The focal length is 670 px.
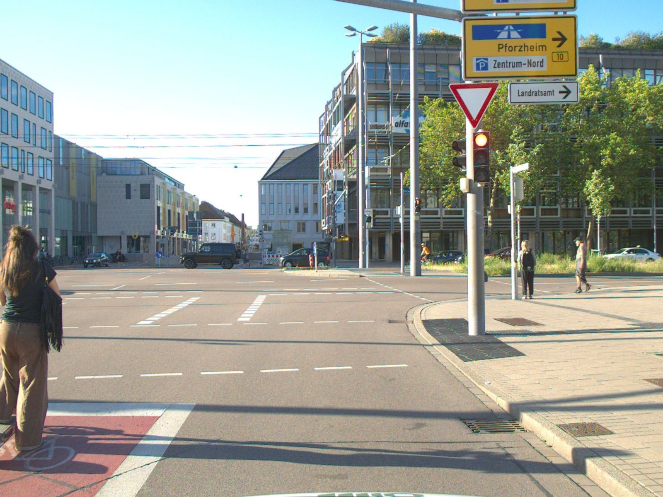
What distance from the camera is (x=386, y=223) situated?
6580 centimetres

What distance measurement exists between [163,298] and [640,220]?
62061 mm

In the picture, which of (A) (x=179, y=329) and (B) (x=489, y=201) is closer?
(A) (x=179, y=329)

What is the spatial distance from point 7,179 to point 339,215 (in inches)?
1438

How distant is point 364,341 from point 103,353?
154 inches

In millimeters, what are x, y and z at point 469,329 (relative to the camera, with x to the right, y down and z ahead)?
(2436, 1365, 11812)

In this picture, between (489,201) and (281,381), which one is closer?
(281,381)

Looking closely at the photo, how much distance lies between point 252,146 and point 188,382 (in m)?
30.3

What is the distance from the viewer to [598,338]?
1015cm

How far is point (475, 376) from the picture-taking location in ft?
25.7

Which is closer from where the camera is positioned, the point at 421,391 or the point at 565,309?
the point at 421,391

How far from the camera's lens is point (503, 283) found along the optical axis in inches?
993

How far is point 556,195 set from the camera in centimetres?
6014

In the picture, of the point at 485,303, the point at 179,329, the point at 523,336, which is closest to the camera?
the point at 523,336

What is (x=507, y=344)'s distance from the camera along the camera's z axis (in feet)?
33.0

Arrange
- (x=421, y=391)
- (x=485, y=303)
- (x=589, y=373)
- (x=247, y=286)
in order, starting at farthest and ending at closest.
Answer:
(x=247, y=286), (x=485, y=303), (x=589, y=373), (x=421, y=391)

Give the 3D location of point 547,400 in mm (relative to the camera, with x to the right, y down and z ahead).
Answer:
(2082, 1394, 6440)

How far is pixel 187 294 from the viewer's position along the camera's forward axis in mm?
20178

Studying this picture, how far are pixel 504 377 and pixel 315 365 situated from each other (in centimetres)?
238

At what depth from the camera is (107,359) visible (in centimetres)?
881

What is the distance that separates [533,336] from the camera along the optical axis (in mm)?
10753

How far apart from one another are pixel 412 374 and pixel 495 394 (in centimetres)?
134

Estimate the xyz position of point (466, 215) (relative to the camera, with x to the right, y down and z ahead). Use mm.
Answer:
(13493, -3190, 66717)
